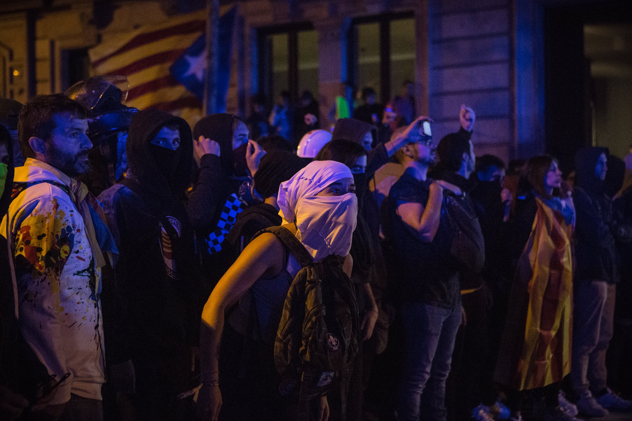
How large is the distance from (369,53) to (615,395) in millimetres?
8613

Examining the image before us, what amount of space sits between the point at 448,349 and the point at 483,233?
1.46 m

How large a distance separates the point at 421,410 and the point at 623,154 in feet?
31.1

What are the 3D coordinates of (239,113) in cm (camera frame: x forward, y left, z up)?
(1292, 160, 202)

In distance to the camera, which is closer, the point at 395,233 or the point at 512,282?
the point at 395,233

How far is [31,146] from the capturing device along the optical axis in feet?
7.78

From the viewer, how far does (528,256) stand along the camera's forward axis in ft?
16.2

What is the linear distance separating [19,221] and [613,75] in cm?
1204

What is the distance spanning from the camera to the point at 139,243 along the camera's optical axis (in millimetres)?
2877

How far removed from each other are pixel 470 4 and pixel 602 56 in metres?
2.80

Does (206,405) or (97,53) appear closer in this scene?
(206,405)

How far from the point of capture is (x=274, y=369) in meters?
2.54

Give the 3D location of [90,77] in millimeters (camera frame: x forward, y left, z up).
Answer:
(3826, 1384, 816)

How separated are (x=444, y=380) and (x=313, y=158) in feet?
5.98

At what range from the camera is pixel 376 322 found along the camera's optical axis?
161 inches

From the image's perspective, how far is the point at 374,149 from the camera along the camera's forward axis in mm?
4516

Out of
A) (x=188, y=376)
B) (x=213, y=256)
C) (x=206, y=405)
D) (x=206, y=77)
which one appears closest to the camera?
(x=206, y=405)

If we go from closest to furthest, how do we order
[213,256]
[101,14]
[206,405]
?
1. [206,405]
2. [213,256]
3. [101,14]

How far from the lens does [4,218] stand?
7.20ft

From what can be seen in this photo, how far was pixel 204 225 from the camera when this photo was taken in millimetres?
3584

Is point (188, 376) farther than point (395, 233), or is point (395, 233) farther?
point (395, 233)

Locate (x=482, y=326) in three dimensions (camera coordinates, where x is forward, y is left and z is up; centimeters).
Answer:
(504, -135, -94)

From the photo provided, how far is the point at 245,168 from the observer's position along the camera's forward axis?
4.27m
